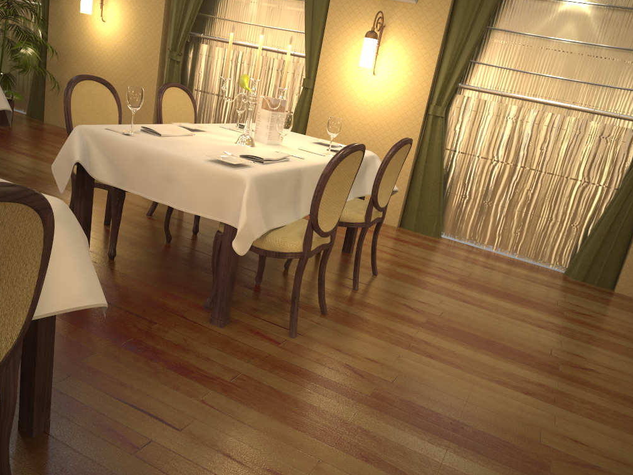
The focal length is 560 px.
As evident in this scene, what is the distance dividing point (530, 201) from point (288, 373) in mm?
3212

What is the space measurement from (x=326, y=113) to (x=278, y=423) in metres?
3.68

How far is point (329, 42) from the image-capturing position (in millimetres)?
5061

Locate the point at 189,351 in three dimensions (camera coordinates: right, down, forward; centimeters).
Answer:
(-54, 49, 238)

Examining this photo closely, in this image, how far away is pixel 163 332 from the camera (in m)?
2.49

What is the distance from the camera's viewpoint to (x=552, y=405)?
253 cm

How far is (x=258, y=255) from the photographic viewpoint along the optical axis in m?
3.70

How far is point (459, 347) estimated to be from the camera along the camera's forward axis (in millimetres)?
2922

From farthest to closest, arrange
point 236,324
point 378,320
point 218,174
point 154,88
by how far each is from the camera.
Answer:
point 154,88, point 378,320, point 236,324, point 218,174

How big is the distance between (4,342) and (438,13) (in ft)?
14.3

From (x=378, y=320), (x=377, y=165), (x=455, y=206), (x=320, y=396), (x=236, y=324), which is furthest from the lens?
(x=455, y=206)

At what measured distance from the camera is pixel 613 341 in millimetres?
3429

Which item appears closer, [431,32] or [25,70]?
[431,32]

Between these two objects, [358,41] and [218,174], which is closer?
[218,174]

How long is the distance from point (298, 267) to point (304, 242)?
129mm

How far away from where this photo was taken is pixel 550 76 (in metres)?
4.51

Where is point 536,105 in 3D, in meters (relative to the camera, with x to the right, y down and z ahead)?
(1.84, -1.11, 4.64)

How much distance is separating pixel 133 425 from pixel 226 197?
1031 millimetres

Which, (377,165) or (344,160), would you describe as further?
(377,165)

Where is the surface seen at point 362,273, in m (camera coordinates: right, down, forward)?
(0.31, 0.24, 3.74)

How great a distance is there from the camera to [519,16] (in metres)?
4.57

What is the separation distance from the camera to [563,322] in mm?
3568

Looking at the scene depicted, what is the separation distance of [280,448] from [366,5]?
407 cm
